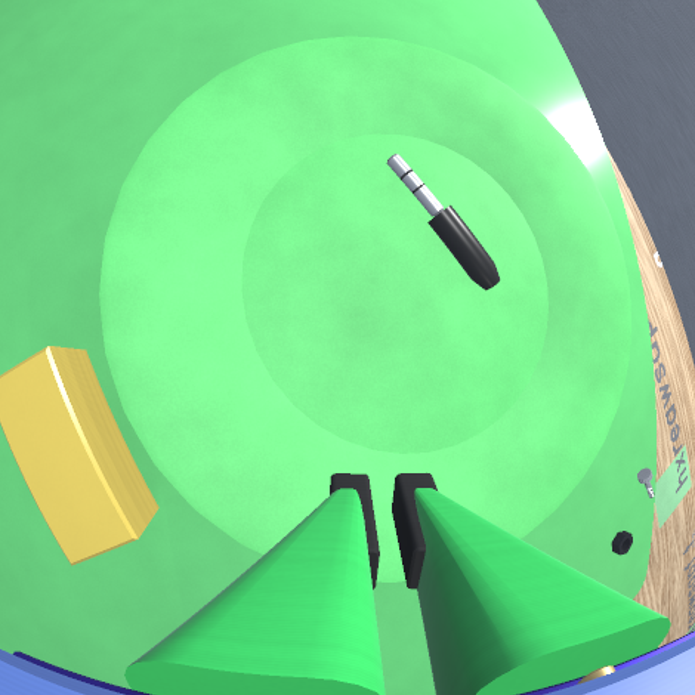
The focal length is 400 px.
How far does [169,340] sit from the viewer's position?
128 millimetres

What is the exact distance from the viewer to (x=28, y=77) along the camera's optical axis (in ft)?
0.411

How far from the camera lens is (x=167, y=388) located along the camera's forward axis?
12.6 centimetres

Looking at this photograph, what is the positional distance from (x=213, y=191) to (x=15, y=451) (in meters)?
0.113

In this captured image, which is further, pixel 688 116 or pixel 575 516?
pixel 688 116

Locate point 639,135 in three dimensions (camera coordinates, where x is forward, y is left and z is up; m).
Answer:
(0.407, -0.406, 0.303)

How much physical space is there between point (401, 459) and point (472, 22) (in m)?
0.247

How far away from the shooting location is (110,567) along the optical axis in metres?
0.127

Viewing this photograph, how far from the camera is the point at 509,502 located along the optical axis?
0.499 feet

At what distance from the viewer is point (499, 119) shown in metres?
0.163

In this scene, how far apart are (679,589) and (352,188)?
1.221 ft

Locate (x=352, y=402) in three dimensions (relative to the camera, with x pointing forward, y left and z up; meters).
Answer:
(0.148, -0.002, -0.021)

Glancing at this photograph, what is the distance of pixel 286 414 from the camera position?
0.141m

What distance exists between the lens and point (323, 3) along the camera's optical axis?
0.160m

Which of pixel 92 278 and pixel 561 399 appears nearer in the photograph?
pixel 92 278

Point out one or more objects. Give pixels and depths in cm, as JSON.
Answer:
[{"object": "bolt", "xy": [645, 478], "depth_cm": 18.0}, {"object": "plate", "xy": [354, 300], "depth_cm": 15.1}, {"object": "block", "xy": [71, 453], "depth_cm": 9.9}, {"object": "nut", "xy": [621, 543], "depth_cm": 17.6}, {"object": "plug", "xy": [450, 228], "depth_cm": 14.9}]

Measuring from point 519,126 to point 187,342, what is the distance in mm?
178
